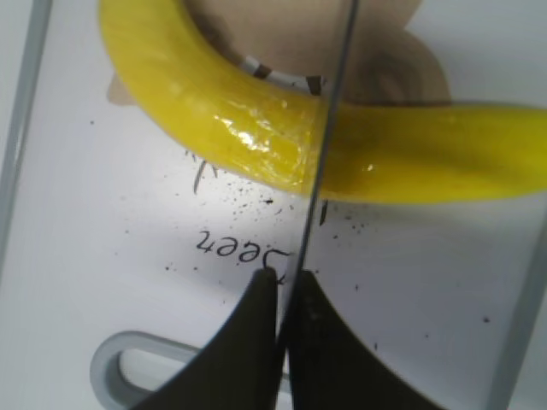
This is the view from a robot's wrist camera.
Q1. distance from the surface at <397, 57> to the surface at <117, 318>? Answer in cm.
A1. roughly 15.9 cm

Q2. If I'm looking through this camera, how far away is the surface at <319, 375>? Answer in cm.
A2. roughly 7.1 cm

Q3. Roughly how far is the surface at <97, 143> from the surface at <319, 375> in the actual scene? Answer in cm.
A3. roughly 14.6 cm

Q4. What's the distance from my viewpoint to the surface at <117, 318>? Answer in cm.
A4. roughly 18.5 cm

Q5. Find the depth of the surface at <443, 105>. Answer in cm.
A5. roughly 16.1 cm

